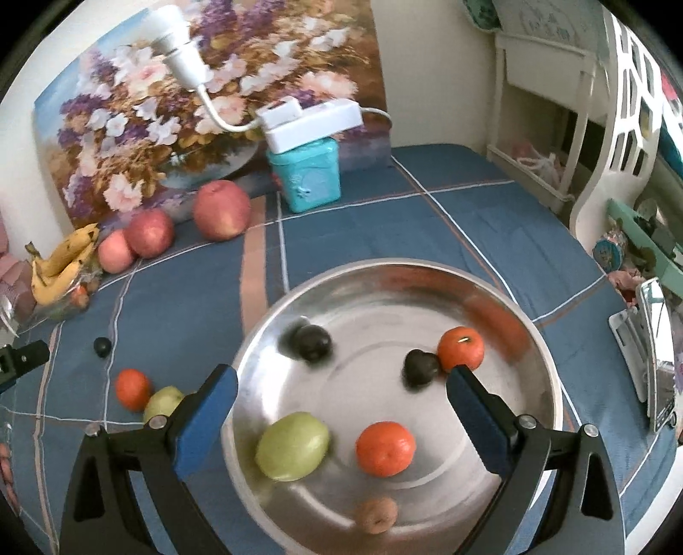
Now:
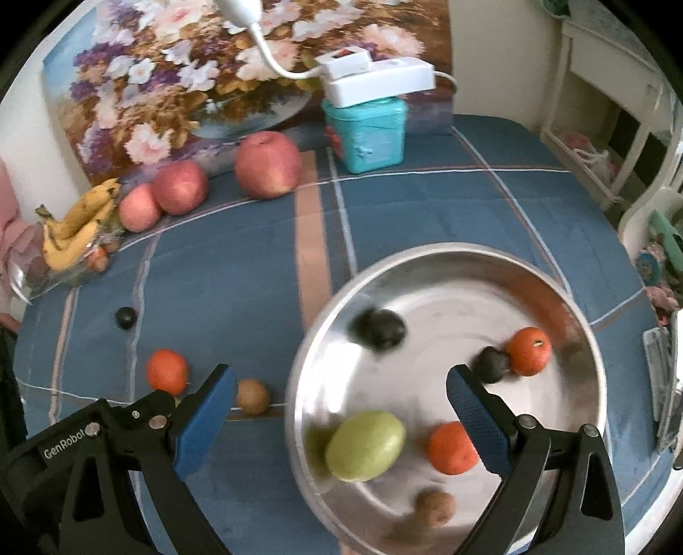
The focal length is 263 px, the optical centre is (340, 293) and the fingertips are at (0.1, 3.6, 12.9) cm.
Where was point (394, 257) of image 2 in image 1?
[316, 278]
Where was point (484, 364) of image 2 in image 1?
[411, 367]
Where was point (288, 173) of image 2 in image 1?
[237, 217]
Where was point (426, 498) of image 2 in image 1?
[360, 500]
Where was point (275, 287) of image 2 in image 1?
[223, 315]
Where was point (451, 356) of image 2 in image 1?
[381, 362]
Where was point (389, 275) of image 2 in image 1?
[312, 294]
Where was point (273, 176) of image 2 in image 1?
[224, 220]
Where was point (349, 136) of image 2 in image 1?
[288, 179]
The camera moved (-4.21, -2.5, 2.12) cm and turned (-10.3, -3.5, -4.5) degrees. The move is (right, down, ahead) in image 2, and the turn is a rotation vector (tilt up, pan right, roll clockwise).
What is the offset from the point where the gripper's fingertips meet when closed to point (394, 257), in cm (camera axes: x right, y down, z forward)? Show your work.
In image 1: (316, 278)
Lens distortion: small
Corrected for the turn = (316, 278) rotated by (10.3, 3.5, 4.5) degrees = (335, 228)
Parallax in x = 335 − 394 = -59 px
Pixels from centre = 335 − 340 = -5 px
Depth = (focal length × move right − pixels from centre × move ahead) ÷ parallax = (263 × (-4.21) − (-5) × 2.12) ÷ (-59) = (-1107.23 − (-10.6)) ÷ (-59) = -1096.63 ÷ (-59) = 18.6 cm
Right of the camera = (x − centre x) × depth ÷ focal length = (394 − 340) × 18.6 ÷ 263 = 3.8 cm
Down from the camera = (y − centre y) × depth ÷ focal length = (257 − 293) × 18.6 ÷ 263 = -2.5 cm
Offset = (right, down, depth) − fingertips = (3.8, -2.5, 18.6) − (0.1, 3.6, 12.9) = (3.7, -6.1, 5.7) cm
Is that point where the fingertips would close? no
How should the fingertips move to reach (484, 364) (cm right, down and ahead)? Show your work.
In image 1: (411, 367)
Lens distortion: too large to triangulate
Depth ≈ 15.6 cm
Right of the camera ≈ 9.9 cm
Down from the camera ≈ 4.9 cm
Offset = (right, down, depth) − fingertips = (9.9, 4.9, 15.6) − (0.1, 3.6, 12.9) = (9.8, 1.3, 2.7) cm
Is that point where the fingertips would close? no
